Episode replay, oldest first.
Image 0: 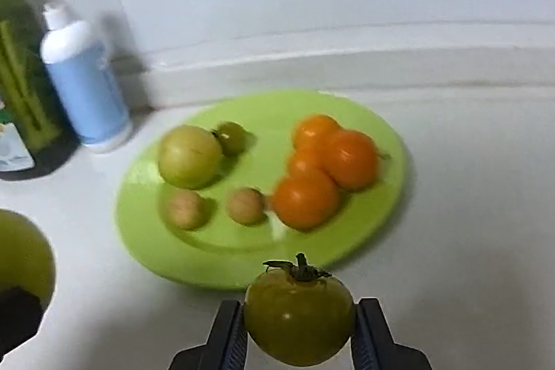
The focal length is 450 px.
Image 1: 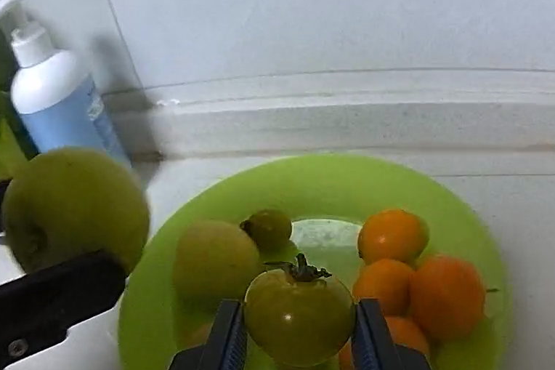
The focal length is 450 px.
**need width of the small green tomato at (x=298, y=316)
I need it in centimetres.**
~3.0 centimeters.

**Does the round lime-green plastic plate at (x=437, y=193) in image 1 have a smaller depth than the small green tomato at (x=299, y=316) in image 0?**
No.

